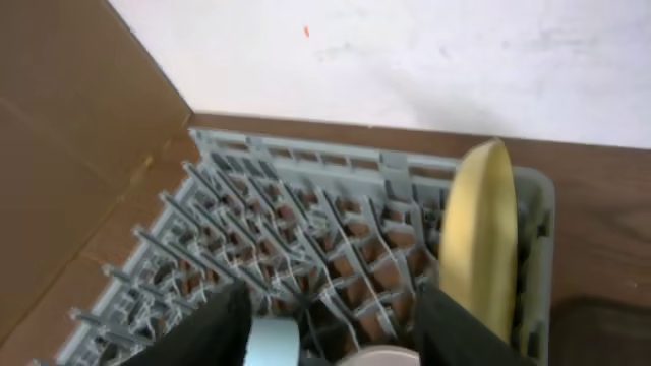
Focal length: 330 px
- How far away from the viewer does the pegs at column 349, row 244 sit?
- Approx. 0.393 meters.
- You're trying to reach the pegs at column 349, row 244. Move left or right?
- Right.
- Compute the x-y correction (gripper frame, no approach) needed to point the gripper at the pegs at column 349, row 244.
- Right by 0.026 meters; down by 0.166 meters.
